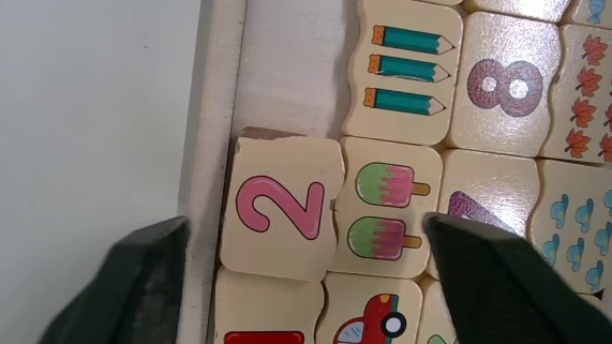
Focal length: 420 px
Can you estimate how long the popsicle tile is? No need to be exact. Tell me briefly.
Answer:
At full length, the popsicle tile measures close to 35 mm.
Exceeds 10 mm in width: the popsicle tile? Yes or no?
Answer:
Yes
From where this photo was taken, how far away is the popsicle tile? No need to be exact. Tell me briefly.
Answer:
The popsicle tile has a depth from the camera of 110 mm.
